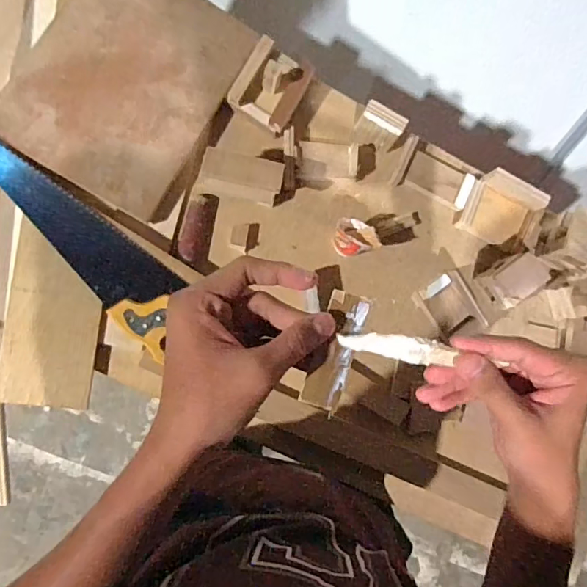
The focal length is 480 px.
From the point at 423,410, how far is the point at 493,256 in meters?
0.291

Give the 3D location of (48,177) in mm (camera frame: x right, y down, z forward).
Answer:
(-314, -148, 642)

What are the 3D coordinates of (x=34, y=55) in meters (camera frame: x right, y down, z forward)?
(-0.338, -0.311, 0.663)

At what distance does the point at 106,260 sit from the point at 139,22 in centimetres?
32.7

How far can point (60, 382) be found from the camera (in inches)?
25.35

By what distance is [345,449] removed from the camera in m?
0.697

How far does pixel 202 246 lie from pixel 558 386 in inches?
20.18

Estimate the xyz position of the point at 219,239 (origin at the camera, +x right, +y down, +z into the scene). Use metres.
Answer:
(-0.105, -0.076, 0.704)

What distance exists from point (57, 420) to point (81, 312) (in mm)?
950

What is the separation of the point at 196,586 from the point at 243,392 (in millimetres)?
159

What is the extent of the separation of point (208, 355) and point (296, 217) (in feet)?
1.544

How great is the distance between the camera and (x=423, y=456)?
700 mm

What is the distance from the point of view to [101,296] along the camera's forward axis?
653mm

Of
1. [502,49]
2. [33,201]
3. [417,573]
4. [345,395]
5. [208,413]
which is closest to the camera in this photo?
[208,413]

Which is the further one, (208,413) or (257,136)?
(257,136)

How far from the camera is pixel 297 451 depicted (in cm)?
68.0

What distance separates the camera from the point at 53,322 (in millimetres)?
644

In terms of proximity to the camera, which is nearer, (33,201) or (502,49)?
(33,201)

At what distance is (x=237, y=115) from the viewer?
2.363 ft

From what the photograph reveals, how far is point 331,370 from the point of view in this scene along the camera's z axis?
12.42 inches

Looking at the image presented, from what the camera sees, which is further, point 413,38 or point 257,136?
point 413,38

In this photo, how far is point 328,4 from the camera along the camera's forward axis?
116.2 centimetres

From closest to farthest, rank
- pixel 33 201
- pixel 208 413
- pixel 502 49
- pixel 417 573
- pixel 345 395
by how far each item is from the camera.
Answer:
pixel 208 413, pixel 33 201, pixel 345 395, pixel 502 49, pixel 417 573
